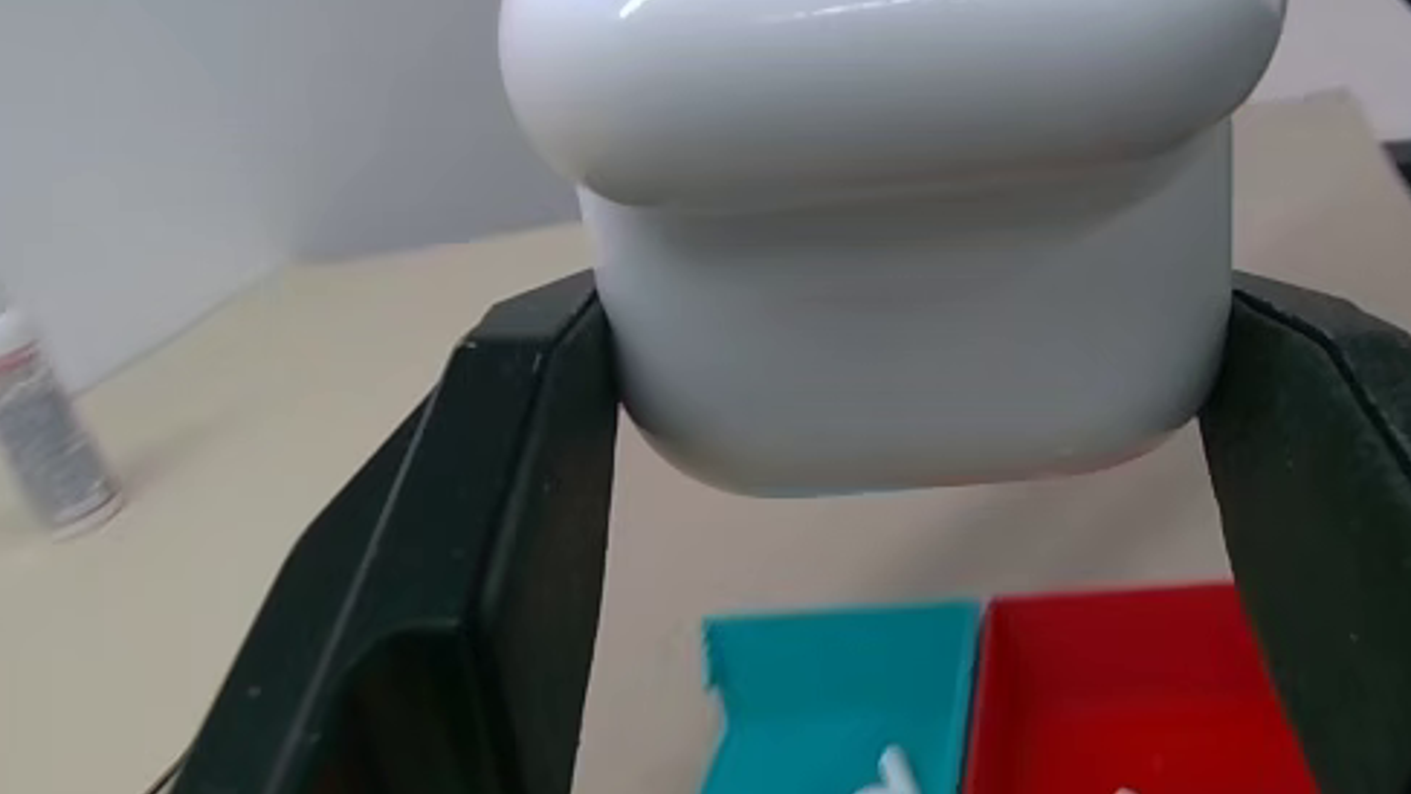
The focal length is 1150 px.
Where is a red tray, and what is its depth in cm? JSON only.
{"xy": [1105, 691], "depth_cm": 25.6}
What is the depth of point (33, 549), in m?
0.502
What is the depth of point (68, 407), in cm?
50.8
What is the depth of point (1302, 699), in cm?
7.7
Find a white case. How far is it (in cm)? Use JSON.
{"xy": [888, 128], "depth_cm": 7.0}
